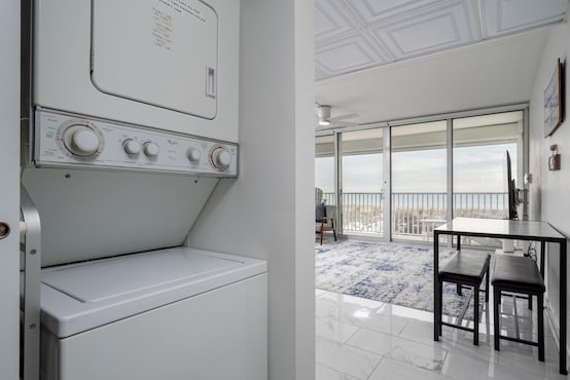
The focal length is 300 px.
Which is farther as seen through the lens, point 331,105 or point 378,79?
point 331,105

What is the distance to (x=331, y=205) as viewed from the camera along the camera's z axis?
19.6ft

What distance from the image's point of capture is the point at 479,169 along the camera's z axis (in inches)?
198

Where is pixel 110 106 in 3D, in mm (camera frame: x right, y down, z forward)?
(-455, -220, 813)

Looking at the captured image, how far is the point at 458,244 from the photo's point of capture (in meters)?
3.02

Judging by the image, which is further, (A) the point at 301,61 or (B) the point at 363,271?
(B) the point at 363,271

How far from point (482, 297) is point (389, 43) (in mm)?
2522

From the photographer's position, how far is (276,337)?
1.06m

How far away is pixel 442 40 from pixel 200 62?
2.33 meters

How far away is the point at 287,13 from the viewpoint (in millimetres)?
1049

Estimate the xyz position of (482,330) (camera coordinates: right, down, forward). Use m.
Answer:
(1.46, 1.04, 2.18)

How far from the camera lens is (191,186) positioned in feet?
3.88

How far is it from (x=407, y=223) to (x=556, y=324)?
13.7ft

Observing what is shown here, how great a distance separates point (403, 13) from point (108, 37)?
2.05 m

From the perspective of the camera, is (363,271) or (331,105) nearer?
(363,271)

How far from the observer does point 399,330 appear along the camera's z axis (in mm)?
2216

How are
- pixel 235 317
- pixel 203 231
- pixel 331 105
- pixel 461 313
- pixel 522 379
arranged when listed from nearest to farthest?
pixel 235 317, pixel 203 231, pixel 522 379, pixel 461 313, pixel 331 105

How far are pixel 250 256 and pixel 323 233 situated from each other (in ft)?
17.6

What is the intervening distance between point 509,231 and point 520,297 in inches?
45.2

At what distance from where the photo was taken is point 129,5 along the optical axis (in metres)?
0.84

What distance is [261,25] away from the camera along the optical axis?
3.67ft

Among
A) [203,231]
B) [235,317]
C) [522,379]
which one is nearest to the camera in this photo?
[235,317]

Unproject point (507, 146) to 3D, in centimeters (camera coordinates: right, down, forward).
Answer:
(364, -71, 479)
